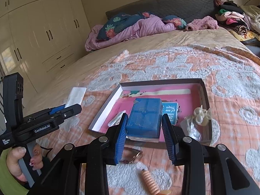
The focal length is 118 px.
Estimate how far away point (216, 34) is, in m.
0.916
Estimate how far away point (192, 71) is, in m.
0.472
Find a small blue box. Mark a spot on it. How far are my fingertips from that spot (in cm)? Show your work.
Where the fingertips would meet: pixel (146, 120), depth ≈ 12.9 cm
Small blue box: pixel (146, 117), depth ≈ 10.9 cm
Forward = object depth − fingertip depth = 10.9 − 12.9 = -2.0 cm
Right of the fingertips ≈ 0.0 cm
Down from the fingertips ≈ -0.9 cm
Distance = √(forward² + right² + down²) = √((-2.0)² + 0.0² + (-0.9)²) = 2.2 cm
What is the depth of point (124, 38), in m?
1.493
